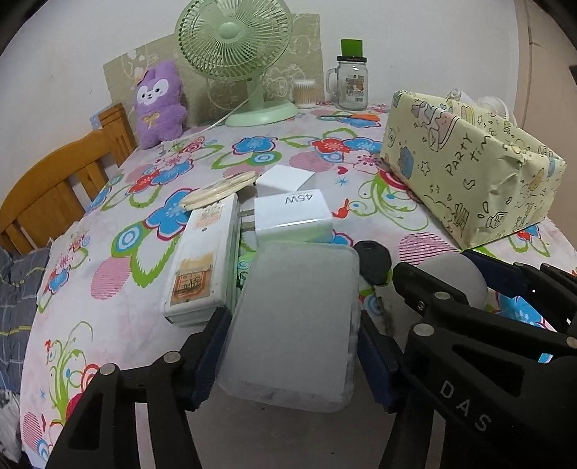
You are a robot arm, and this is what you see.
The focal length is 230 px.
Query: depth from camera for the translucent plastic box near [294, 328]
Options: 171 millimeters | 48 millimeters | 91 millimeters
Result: 91 millimeters
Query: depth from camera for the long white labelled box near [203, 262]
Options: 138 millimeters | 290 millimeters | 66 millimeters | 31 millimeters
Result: 138 millimeters
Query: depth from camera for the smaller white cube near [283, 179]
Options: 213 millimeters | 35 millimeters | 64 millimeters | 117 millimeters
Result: 213 millimeters
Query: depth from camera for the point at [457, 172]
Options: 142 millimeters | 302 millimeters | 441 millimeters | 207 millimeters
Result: 142 millimeters
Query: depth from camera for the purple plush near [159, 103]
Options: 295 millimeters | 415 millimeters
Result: 415 millimeters
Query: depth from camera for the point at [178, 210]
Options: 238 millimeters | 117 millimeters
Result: 238 millimeters
